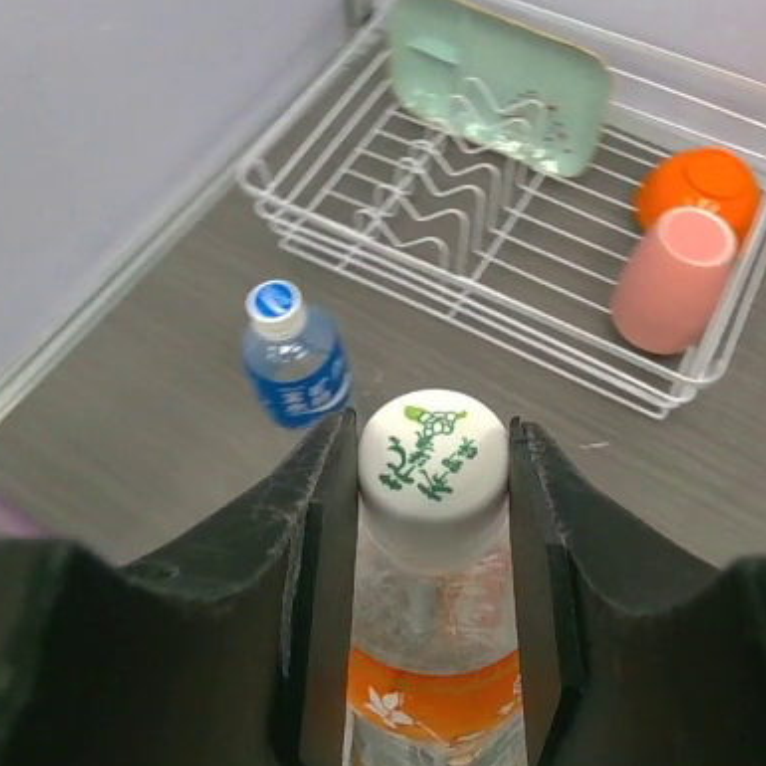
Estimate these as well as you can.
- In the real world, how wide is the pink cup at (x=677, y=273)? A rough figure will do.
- 7cm
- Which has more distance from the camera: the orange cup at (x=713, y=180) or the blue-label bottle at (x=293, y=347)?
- The orange cup
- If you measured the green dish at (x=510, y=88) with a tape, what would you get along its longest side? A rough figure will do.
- 22cm
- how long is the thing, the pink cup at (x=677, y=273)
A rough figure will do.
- 12cm
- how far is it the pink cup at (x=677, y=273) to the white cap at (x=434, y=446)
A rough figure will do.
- 46cm
